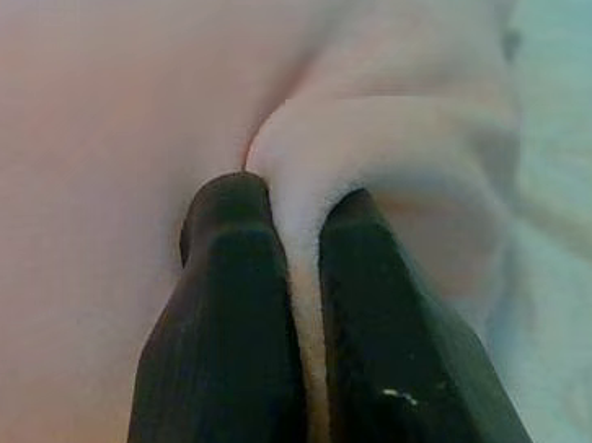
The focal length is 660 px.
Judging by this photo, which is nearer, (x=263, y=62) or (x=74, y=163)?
(x=74, y=163)

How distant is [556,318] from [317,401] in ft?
0.703

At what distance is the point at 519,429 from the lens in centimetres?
6.8

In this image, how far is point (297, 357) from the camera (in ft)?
0.216

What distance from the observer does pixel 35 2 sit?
4.58 inches

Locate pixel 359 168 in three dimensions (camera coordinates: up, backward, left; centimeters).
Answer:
(0.7, -8.8, -0.8)

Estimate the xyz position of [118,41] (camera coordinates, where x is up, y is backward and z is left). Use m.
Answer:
(0.032, -0.113, 0.031)

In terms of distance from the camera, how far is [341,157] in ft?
0.289

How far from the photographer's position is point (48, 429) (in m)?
0.076

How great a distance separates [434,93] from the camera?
124 millimetres

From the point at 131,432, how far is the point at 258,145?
0.143 feet

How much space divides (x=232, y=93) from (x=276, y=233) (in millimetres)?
44

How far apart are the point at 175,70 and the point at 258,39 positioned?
0.066 ft

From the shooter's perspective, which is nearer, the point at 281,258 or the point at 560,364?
the point at 281,258

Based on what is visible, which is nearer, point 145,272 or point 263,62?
point 145,272

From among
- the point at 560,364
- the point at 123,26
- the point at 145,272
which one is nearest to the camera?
the point at 145,272

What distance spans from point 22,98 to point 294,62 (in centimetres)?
5.0

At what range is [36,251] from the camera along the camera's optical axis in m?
0.087

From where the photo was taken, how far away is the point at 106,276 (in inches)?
3.53

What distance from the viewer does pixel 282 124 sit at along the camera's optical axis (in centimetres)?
9.7

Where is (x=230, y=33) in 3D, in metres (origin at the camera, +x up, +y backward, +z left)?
(0.036, -0.123, 0.012)

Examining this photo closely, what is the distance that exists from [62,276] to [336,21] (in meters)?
0.076

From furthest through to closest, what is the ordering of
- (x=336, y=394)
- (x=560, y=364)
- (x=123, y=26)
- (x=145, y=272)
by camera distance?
(x=560, y=364)
(x=123, y=26)
(x=145, y=272)
(x=336, y=394)
